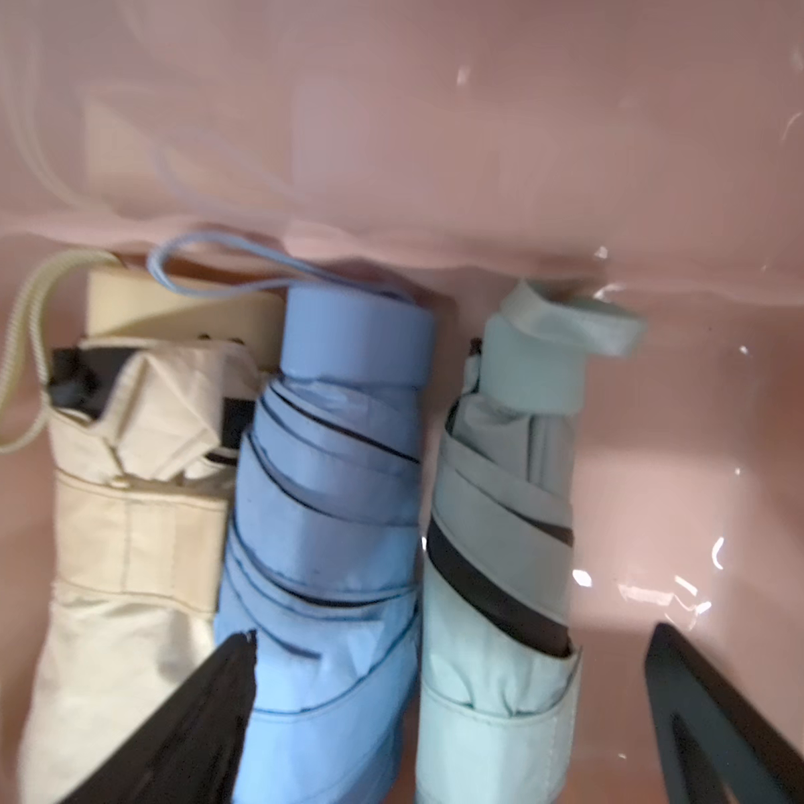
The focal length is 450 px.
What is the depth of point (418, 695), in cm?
14.2
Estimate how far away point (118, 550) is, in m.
0.125
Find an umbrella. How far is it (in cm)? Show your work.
Location: (502, 657)
Edge pixels: (427, 534), (571, 559)
Size in pixels = sqrt((571 - 427)**2 + (559 - 534)**2) = 146 px
True size ~ 4.1 cm
Distance from the camera = focal length * true size / size in pixels = 450 * 4.1 / 146 = 12.6 cm
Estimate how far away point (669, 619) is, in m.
0.176
